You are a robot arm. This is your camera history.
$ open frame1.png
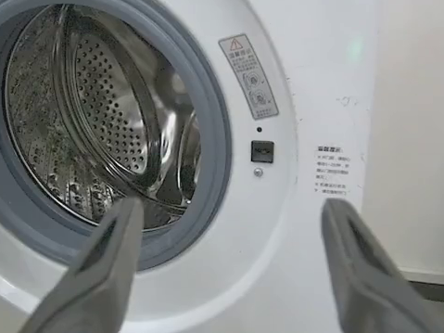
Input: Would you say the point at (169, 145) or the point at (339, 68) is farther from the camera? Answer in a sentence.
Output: Of the two, the point at (169, 145) and the point at (339, 68), the farther is the point at (169, 145).
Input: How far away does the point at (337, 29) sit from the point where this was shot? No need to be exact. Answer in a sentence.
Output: The point at (337, 29) appears at a camera distance of 38 centimeters.
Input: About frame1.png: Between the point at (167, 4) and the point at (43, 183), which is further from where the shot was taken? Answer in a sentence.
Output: Comparing the point at (43, 183) with the point at (167, 4), the object at greater depth is the point at (43, 183).
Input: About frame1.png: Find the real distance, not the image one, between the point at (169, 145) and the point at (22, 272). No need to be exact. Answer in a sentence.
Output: The point at (169, 145) and the point at (22, 272) are 39 centimeters apart.
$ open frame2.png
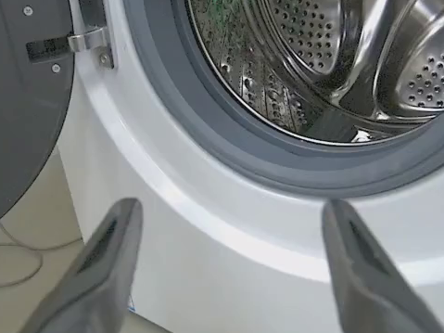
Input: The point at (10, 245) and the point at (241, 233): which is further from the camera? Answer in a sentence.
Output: Depth comparison of the point at (10, 245) and the point at (241, 233): the farther is the point at (10, 245).
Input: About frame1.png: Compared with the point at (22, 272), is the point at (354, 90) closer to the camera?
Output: yes
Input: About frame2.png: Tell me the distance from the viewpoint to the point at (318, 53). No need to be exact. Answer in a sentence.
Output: The distance from the camera to the point at (318, 53) is 74 centimeters.
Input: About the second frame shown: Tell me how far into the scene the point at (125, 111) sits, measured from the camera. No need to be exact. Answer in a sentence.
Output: The distance between the camera and the point at (125, 111) comes out to 50 centimeters.
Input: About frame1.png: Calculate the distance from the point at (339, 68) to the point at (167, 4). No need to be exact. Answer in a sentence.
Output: Taking depth into account, the point at (339, 68) and the point at (167, 4) are 17 centimeters apart.
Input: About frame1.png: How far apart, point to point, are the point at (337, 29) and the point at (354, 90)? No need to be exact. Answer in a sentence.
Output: The segment joining the point at (337, 29) and the point at (354, 90) has a length of 5 centimeters.
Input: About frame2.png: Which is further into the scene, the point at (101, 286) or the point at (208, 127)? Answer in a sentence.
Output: Given the point at (101, 286) and the point at (208, 127), the farther one from the lens is the point at (208, 127).
